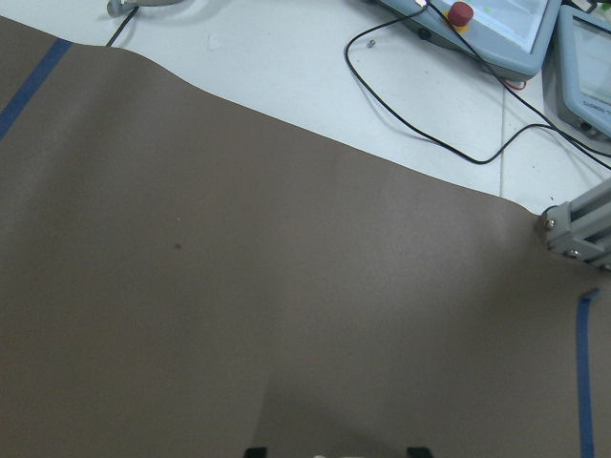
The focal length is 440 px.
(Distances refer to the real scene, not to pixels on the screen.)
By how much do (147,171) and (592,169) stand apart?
0.574 metres

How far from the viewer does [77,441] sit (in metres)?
0.215

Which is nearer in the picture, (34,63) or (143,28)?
(34,63)

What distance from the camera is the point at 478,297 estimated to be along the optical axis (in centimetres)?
32.2

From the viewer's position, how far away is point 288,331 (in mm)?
269

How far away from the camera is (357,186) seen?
32.9cm

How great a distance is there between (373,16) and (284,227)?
0.408 m

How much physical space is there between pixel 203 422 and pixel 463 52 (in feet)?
1.880

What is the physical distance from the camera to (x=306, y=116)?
0.478 metres

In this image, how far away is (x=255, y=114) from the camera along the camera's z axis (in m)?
0.326

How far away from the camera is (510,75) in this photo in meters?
0.597

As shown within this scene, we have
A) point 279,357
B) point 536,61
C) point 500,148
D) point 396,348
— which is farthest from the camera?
point 536,61

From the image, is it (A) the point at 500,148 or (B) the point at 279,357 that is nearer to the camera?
(B) the point at 279,357

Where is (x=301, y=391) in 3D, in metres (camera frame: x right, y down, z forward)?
(-0.003, 0.092, 0.256)

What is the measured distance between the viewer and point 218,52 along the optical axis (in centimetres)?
47.6

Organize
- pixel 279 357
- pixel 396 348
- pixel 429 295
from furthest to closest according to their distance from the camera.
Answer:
1. pixel 429 295
2. pixel 396 348
3. pixel 279 357

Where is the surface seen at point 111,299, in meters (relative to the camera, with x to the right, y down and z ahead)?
(-0.108, 0.037, 0.245)

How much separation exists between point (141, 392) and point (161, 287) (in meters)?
0.057

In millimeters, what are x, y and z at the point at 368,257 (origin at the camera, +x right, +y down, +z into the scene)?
(44, 18, 307)

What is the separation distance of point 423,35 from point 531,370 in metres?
0.452

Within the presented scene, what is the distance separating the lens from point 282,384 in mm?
255

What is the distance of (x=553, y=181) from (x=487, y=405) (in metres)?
0.372

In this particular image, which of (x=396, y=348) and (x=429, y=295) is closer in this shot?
(x=396, y=348)
